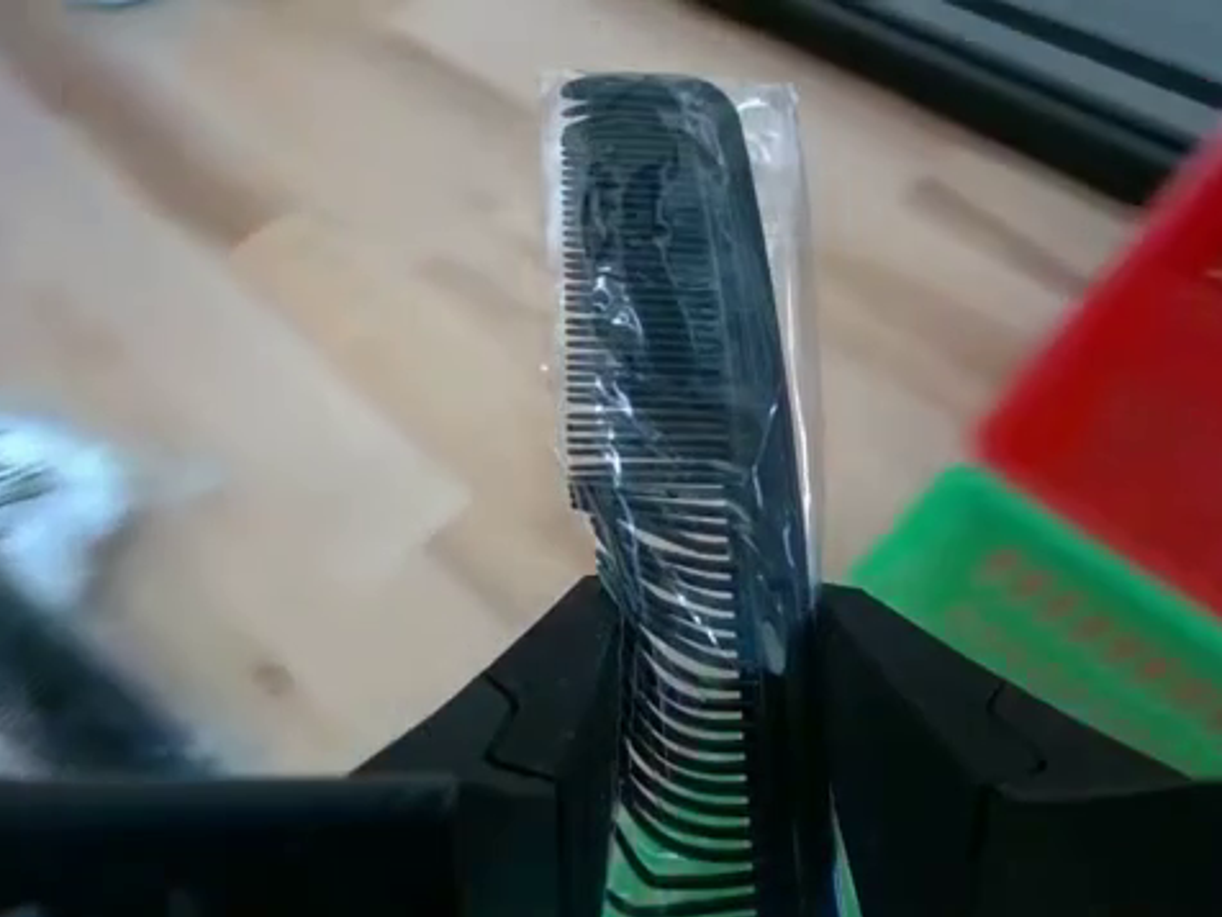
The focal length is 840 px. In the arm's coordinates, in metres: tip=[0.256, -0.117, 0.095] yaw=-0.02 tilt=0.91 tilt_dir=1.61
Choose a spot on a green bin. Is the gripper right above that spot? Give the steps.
Green bin: at (1102, 674)
Spot straight below the gripper: (716, 608)
Gap right in the image ≈ 0.083 m
Gap up in the image ≈ 0.015 m (as if seen from straight overhead; perspective puts the point's pixel below the landing spot)
Image right, in the arm's axes = (cos(yaw), sin(yaw)) = (cos(-0.02), sin(-0.02)) = (1.000, -0.020)
Image up, in the arm's axes = (-sin(yaw), cos(yaw)) = (0.020, 1.000)
Move = gap right * image right + gap up * image up = 0.083 * (1.000, -0.020) + 0.015 * (0.020, 1.000) = (0.083, 0.013) m
Goal = tip + move = (0.256, -0.117) + (0.083, 0.013) = (0.339, -0.104) m
Length of the move = sqrt(0.083^2 + 0.013^2) = 0.084 m
Lined up (within 0.02 m)? 0.084 >= 0.02, so no
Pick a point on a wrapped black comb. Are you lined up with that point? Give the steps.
Wrapped black comb: at (676, 335)
Spot straight below the gripper: (716, 608)
Gap right in the image ≈ -0.004 m
Gap up in the image ≈ 0.029 m
Image right, in the arm's axes = (cos(yaw), sin(yaw)) = (cos(-0.02), sin(-0.02)) = (1.000, -0.020)
Image up, in the arm's axes = (-sin(yaw), cos(yaw)) = (0.020, 1.000)
Move = gap right * image right + gap up * image up = -0.004 * (1.000, -0.020) + 0.029 * (0.020, 1.000) = (-0.003, 0.029) m
Goal = tip + move = (0.256, -0.117) + (-0.003, 0.029) = (0.253, -0.088) m
Length of the move = sqrt((-0.003)^2 + 0.029^2) = 0.029 m
Lined up (within 0.02 m)? 0.029 >= 0.02, so no
